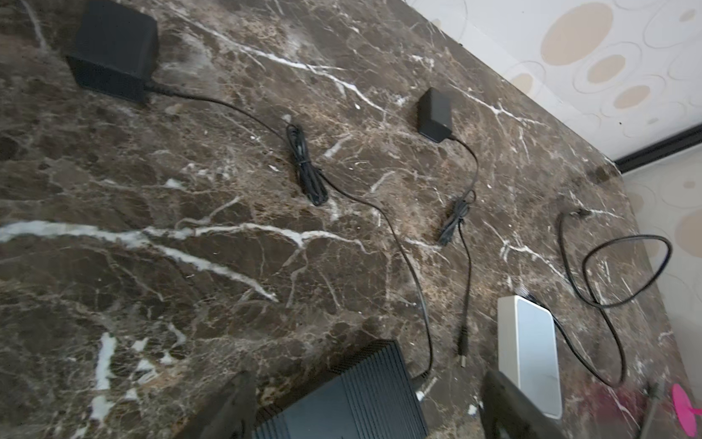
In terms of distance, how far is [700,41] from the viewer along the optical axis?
1.496 feet

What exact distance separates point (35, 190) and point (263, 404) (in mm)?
172

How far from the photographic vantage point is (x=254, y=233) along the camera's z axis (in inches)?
8.34

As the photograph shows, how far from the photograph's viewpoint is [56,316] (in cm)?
15.3

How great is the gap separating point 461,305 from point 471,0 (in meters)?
0.447

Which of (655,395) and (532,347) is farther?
(655,395)

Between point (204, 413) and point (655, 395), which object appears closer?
point (204, 413)

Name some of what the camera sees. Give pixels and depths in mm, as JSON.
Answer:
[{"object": "switch", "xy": [339, 425], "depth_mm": 176}]

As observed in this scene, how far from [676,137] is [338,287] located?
0.905 meters

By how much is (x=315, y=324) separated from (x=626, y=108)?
2.586 ft

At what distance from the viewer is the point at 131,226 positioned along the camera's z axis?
18.0cm

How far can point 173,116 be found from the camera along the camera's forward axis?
213 mm

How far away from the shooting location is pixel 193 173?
8.10 inches

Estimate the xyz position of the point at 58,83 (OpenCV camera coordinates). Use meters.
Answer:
(-0.180, -0.079, 0.188)

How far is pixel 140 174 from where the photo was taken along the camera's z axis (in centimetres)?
19.1

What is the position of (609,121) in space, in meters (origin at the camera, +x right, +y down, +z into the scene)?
(0.595, -0.210, 0.616)

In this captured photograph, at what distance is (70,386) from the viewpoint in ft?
0.483
